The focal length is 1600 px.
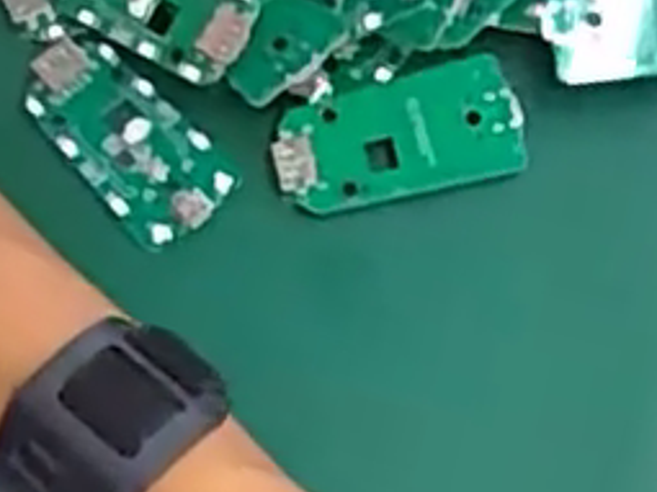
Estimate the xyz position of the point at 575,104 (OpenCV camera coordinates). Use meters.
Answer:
(0.064, -0.037, 0.420)

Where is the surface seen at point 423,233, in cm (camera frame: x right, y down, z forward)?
(2.4, -0.3, 41.5)

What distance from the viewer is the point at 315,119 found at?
41.8 cm

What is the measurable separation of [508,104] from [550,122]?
0.039ft

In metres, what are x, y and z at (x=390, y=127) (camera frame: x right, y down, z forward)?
(0.016, -0.031, 0.418)

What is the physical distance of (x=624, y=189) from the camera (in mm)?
415

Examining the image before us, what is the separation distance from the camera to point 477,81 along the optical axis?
419 mm

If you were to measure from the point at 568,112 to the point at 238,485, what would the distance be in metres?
0.147

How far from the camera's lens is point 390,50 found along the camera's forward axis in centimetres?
42.2

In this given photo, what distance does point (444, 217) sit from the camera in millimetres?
416

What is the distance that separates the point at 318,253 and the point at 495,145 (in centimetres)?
5.4

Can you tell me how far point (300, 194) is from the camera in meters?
0.416

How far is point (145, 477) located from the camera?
0.328 meters

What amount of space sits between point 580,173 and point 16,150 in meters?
0.149

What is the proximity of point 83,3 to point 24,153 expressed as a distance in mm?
44

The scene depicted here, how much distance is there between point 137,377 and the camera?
336mm

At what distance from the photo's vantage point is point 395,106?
1.370 ft

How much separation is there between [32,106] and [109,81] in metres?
0.022
